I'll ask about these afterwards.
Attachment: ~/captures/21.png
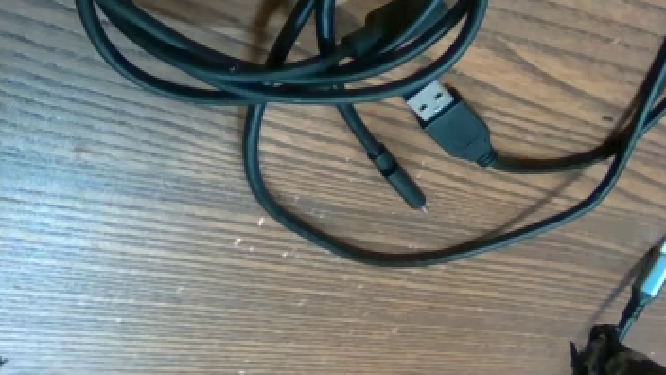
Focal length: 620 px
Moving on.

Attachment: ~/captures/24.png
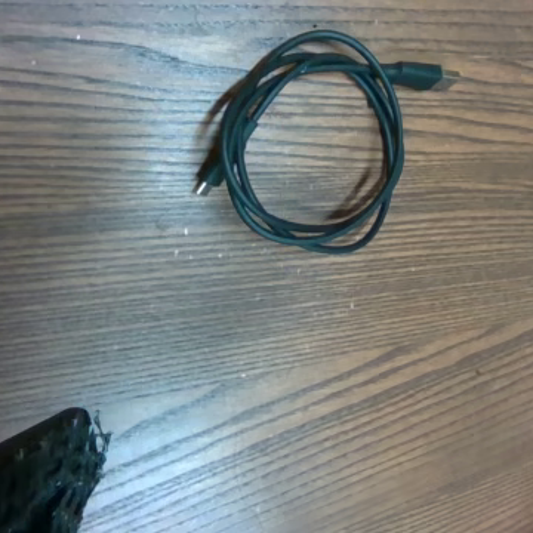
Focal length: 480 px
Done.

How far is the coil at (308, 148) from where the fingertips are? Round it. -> roughly 17cm
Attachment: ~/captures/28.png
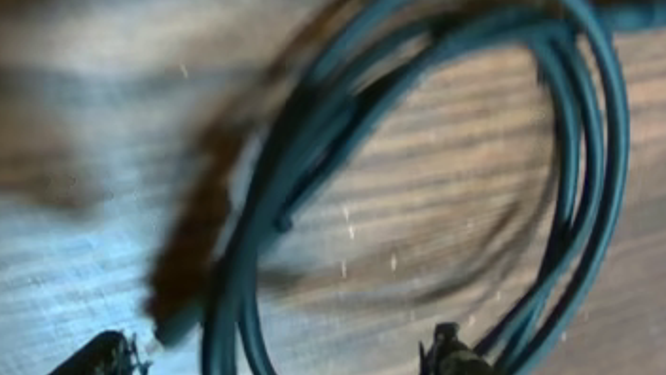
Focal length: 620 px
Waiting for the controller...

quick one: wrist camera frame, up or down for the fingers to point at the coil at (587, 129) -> Needs to go up.
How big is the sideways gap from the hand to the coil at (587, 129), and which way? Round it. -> Just about 7cm right.
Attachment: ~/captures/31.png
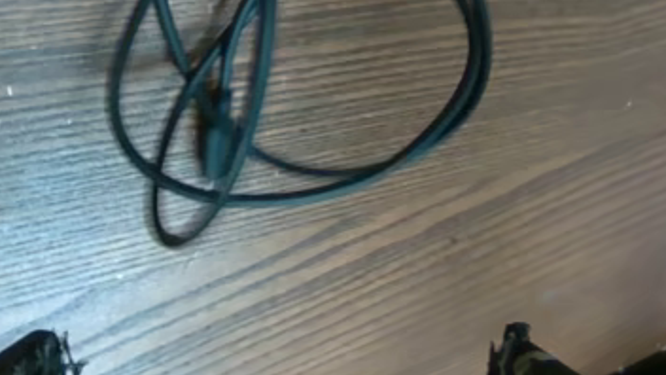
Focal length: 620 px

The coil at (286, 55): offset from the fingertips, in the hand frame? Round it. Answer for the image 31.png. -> About 0cm right, 1cm up and 14cm forward.
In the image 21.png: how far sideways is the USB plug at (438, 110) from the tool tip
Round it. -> Roughly 5cm right.
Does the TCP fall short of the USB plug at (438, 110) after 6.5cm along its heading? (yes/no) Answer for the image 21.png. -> Yes
